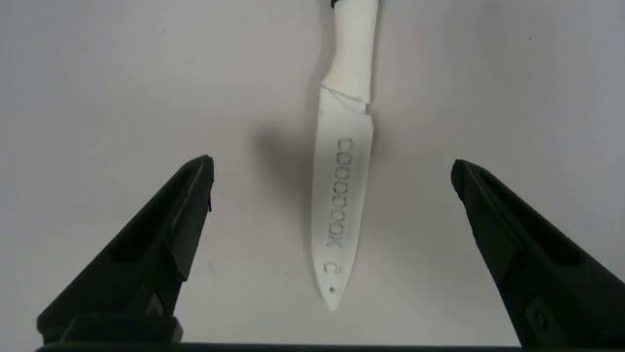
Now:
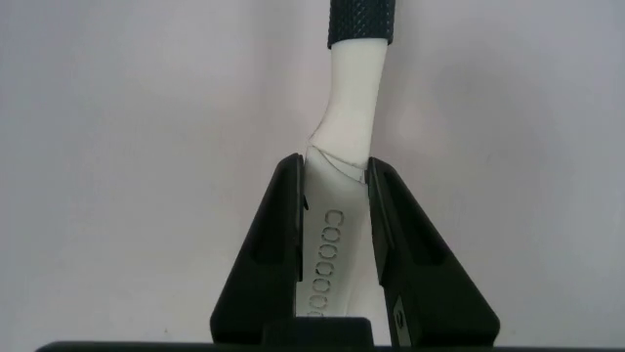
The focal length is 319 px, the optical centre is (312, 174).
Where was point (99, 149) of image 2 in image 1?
[118, 97]
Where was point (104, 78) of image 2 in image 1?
[110, 22]
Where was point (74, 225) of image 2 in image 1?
[109, 176]
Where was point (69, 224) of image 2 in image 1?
[104, 176]
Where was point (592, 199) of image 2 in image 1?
out of view
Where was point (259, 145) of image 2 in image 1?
[278, 71]
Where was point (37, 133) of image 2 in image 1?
[56, 89]
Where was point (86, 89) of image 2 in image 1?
[94, 36]
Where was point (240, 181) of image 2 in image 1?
[264, 112]
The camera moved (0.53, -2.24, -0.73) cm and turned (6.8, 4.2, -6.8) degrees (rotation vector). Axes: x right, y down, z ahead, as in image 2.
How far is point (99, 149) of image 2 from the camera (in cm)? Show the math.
Match in image 1: (118, 97)
Lens distortion: small
With the camera's turn undone = (118, 97) rotated by (-6.8, -4.2, 6.8) degrees = (99, 109)
Parallax in y = 109 - 149 = -40 px
Pixels from centre = 109 - 174 = -65 px
Depth = (focal length · move down - pixels from centre · move ahead) / parallax = (319 · (-2.24) - (-65) · (-0.73)) / (-40) = (-714.56 - 47.45) / (-40) = -762.01 / (-40) = 19.1 cm
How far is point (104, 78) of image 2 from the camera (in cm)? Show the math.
Match in image 1: (110, 22)
Lens distortion: small
With the camera's turn undone = (110, 22) rotated by (-6.8, -4.2, 6.8) degrees = (105, 37)
Parallax in y = 37 - 78 = -41 px
Pixels from centre = 37 - 174 = -137 px
Depth = (focal length · move down - pixels from centre · move ahead) / parallax = (319 · (-2.24) - (-137) · (-0.73)) / (-41) = (-714.56 - 100.01) / (-41) = -814.57 / (-41) = 19.9 cm
